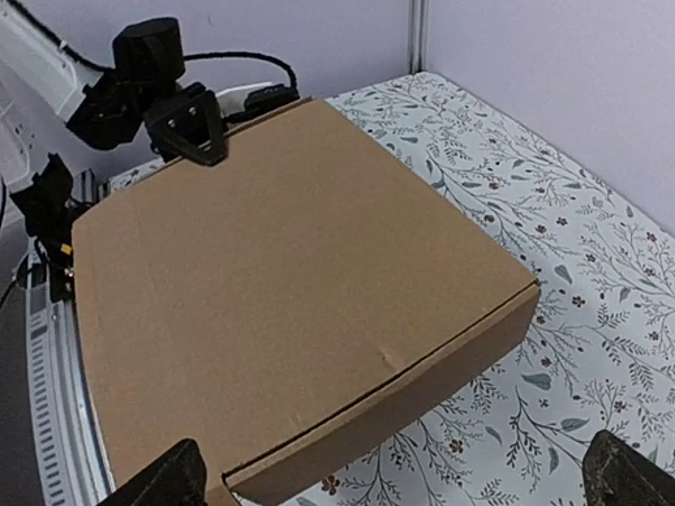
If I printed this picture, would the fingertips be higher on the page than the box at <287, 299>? no
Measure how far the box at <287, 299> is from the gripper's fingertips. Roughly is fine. 6 in
